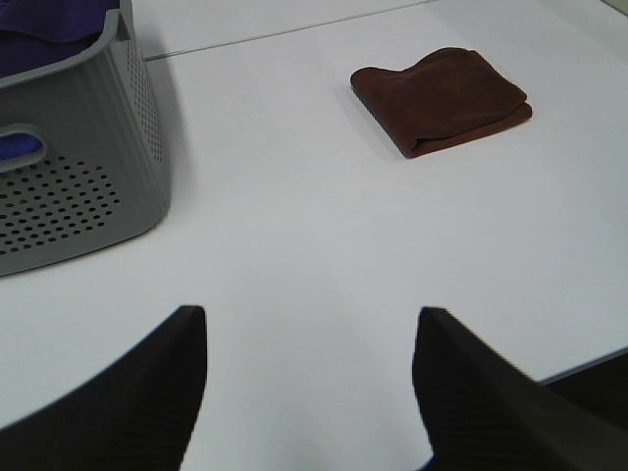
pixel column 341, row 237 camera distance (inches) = 18.1
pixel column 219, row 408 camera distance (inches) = 14.2
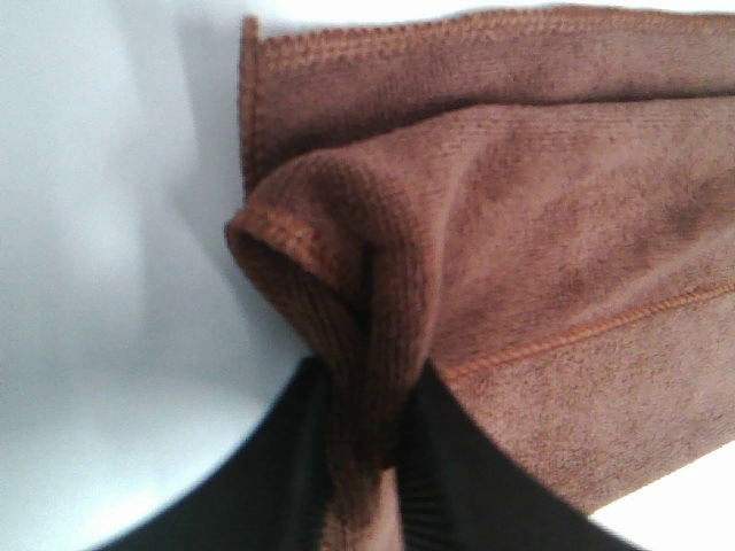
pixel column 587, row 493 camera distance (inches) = 6.9
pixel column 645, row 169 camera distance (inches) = 5.9
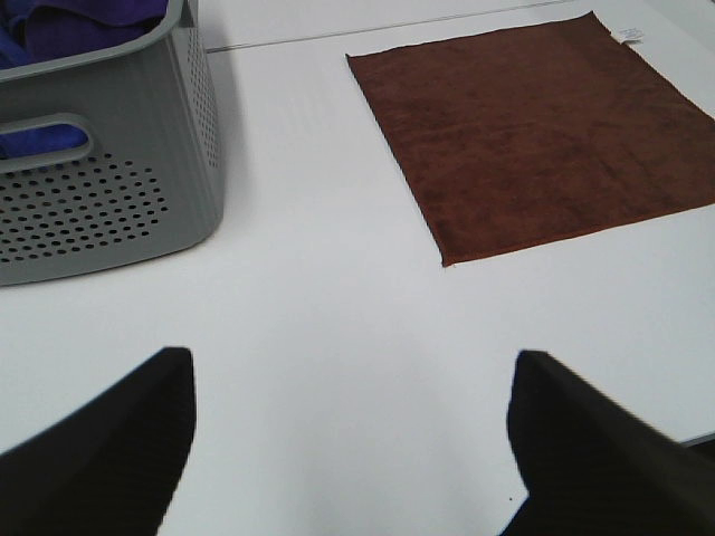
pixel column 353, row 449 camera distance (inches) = 14.2
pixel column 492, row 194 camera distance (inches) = 20.1
